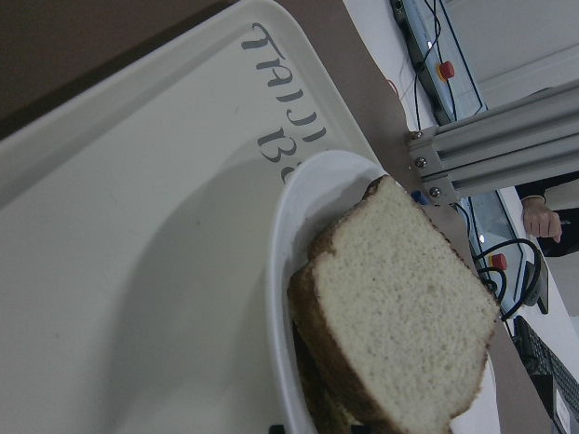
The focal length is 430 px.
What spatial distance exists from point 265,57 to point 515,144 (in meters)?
0.207

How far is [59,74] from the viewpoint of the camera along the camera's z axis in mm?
161

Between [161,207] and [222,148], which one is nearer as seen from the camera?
[161,207]

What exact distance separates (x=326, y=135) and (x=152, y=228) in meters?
0.151

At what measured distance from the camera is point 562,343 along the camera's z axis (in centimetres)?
112.2

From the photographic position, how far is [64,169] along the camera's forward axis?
0.509 ft

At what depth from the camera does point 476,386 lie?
0.195 metres

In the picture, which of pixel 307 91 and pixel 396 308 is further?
pixel 307 91

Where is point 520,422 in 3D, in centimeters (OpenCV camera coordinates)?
(24.5, 21.7, 45.4)

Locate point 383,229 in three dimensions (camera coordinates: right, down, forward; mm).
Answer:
(43, 6, 197)

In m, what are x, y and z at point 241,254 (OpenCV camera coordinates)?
(-0.023, 0.018, 0.209)

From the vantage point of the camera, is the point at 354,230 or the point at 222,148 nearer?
the point at 354,230

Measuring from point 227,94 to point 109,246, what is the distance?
0.106 meters

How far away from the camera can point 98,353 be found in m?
0.150

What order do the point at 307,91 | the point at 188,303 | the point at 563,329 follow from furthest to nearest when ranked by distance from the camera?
the point at 563,329 → the point at 307,91 → the point at 188,303

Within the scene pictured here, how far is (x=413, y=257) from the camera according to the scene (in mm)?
202

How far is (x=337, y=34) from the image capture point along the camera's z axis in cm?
33.3

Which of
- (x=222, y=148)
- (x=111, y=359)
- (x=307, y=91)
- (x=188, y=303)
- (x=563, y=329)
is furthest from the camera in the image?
(x=563, y=329)

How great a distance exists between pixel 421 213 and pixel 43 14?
18.5 cm

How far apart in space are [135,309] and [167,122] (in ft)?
0.273

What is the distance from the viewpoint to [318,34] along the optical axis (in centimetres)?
31.2

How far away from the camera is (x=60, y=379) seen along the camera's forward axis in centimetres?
13.9

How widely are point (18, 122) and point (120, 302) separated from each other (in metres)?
0.072
